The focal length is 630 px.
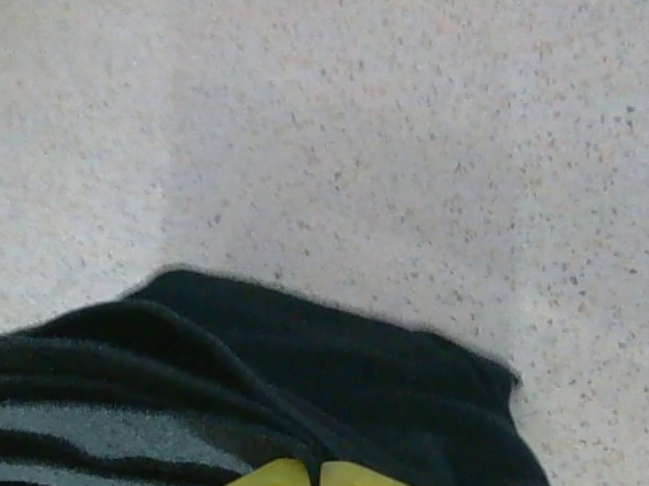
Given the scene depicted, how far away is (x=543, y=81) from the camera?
379 millimetres

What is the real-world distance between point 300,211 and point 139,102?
0.178 meters

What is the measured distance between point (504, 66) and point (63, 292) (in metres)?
0.330

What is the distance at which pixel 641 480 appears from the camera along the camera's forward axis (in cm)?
28.3

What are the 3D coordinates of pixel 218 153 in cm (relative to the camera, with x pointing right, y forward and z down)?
(-7.4, 44.0, -6.2)

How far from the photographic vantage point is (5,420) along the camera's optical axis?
10.7 cm

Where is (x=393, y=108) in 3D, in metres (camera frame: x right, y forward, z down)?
(0.044, 0.407, -0.086)

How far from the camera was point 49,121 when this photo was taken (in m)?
0.513

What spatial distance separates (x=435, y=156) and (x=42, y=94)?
346mm

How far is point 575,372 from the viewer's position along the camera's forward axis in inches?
12.22

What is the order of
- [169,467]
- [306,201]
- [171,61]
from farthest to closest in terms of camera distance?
[171,61] → [306,201] → [169,467]

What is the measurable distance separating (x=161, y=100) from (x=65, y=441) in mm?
404

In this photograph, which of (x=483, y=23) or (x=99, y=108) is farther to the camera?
(x=99, y=108)

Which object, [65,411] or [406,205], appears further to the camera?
[406,205]

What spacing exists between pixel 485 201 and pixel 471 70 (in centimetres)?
9.3

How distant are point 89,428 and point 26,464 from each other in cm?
1.4

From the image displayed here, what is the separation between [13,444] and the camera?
10.9 centimetres

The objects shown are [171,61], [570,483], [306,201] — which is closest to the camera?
[570,483]

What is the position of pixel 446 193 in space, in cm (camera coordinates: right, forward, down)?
(7.1, 37.1, -2.8)

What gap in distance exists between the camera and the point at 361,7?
17.68 inches

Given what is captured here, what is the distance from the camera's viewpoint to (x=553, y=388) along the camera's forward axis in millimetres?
311

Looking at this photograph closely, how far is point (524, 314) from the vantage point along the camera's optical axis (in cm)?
32.9
